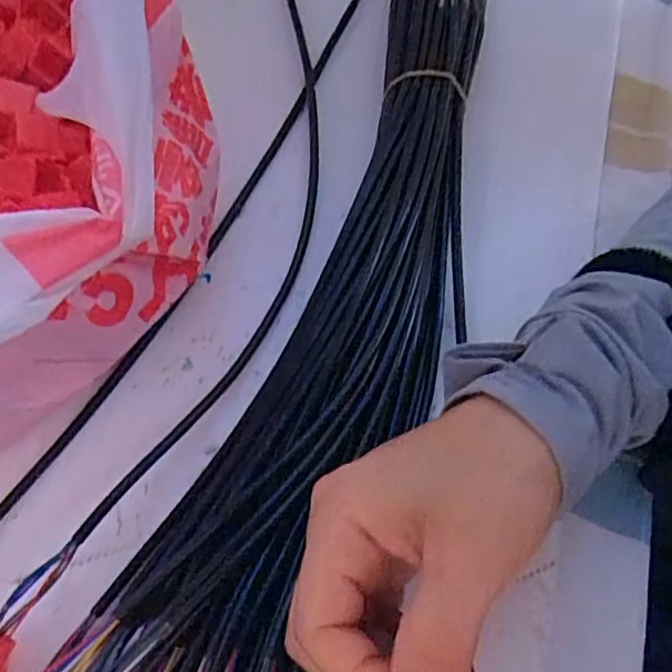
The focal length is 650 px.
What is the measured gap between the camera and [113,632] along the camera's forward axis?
23.1 cm

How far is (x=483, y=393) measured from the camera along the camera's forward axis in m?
0.209

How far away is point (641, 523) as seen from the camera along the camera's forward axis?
27.7cm

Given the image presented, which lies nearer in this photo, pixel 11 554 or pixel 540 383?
pixel 540 383

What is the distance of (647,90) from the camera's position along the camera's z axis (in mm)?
427

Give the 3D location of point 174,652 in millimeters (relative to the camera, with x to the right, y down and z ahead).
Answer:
(-59, 115, 222)

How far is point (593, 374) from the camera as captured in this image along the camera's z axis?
8.13 inches

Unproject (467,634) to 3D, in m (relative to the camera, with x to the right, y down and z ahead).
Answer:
(0.035, 0.080, 0.164)

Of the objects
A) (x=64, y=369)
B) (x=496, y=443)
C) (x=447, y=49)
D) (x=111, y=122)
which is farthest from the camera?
(x=447, y=49)

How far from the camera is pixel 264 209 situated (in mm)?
367

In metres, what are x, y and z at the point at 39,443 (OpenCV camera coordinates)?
(-0.134, 0.050, 0.292)

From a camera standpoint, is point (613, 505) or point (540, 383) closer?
point (540, 383)

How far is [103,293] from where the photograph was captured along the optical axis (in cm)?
28.2

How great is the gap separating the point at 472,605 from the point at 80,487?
0.201m

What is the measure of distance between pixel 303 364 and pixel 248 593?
0.103 m

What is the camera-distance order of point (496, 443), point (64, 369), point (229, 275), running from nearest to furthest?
point (496, 443), point (64, 369), point (229, 275)

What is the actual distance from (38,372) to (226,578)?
0.124m

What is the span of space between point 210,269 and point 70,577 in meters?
0.166

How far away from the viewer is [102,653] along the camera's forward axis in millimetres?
227

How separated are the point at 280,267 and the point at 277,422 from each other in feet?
0.342

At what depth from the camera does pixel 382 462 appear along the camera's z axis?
0.648 feet

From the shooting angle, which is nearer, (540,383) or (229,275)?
(540,383)

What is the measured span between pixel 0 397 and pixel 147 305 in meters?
0.074
